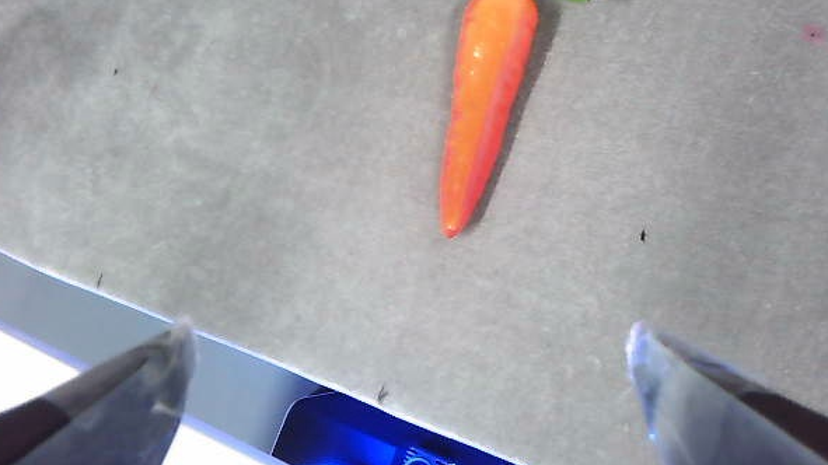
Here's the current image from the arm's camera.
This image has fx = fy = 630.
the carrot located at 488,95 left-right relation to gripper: right
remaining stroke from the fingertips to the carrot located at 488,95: 225mm
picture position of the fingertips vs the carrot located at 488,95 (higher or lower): lower
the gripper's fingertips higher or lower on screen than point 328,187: lower
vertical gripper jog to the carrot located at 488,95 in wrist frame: up 12mm
